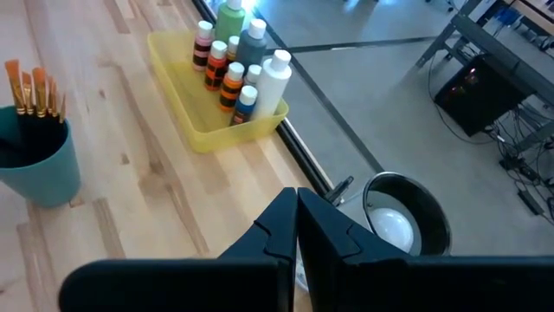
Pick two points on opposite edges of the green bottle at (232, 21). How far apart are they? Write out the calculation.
True size ≈ 4.7 cm
Edges: (217, 18), (242, 23)
Apparent size = √((242 − 217)² + (23 − 18)²) = 25 px
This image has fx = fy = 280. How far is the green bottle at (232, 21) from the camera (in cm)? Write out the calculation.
Depth = focal length × true size / apparent size = 280 × 4.7 / 25 = 52.6 cm
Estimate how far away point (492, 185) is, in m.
2.077
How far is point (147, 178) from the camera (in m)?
0.433
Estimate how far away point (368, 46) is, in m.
2.732
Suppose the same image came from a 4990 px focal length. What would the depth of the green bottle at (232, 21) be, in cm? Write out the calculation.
Depth = focal length × true size / apparent size = 4990 × 4.7 / 25 = 938.1 cm
